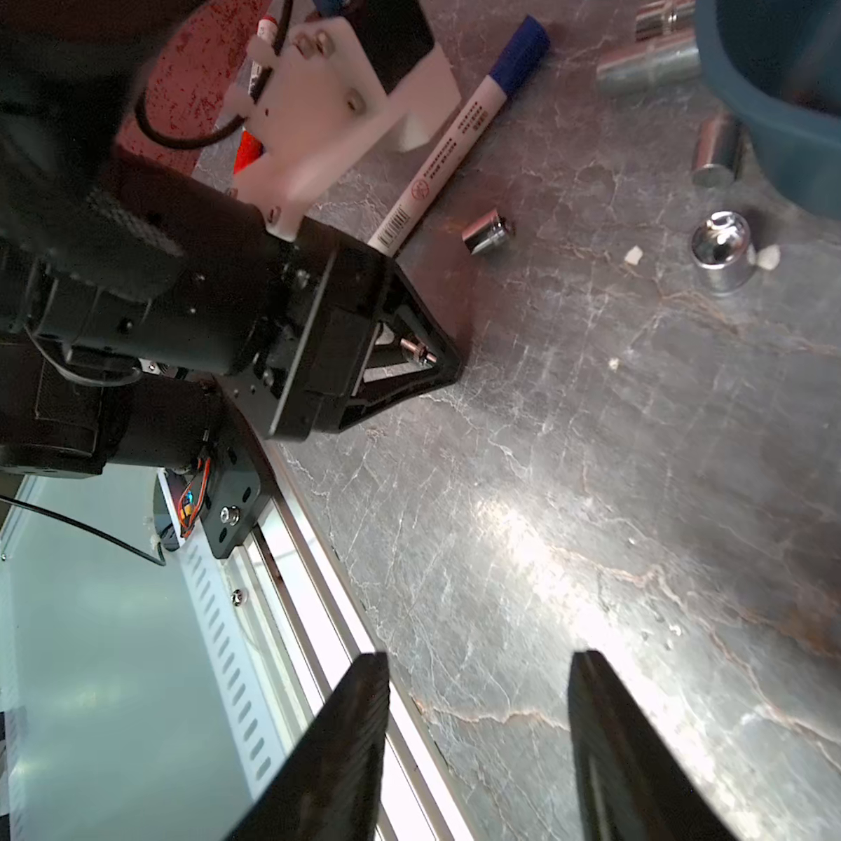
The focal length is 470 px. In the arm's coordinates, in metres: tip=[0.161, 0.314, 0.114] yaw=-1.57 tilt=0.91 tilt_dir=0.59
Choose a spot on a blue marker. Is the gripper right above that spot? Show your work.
Blue marker: at (528, 45)
Going straight down, the gripper lands at: (634, 620)
Error right in the picture ≈ -0.027 m
Error up in the picture ≈ 0.255 m
Picture right, in the arm's axes = (cos(yaw), sin(yaw)) = (cos(-1.57), sin(-1.57)) = (0.001, -1.000)
Picture up, in the arm's axes = (-sin(yaw), cos(yaw)) = (1.000, 0.001)
Move = error right × picture right + error up × picture up = -0.027 × (0.001, -1.000) + 0.255 × (1.000, 0.001) = (0.255, 0.027) m
Goal = tip + move = (0.161, 0.314) + (0.255, 0.027) = (0.416, 0.341) m
Distance to move = √(0.255² + 0.027²) = 0.256 m
Lined up (within 0.02 m)? 0.256 ≥ 0.02, so no
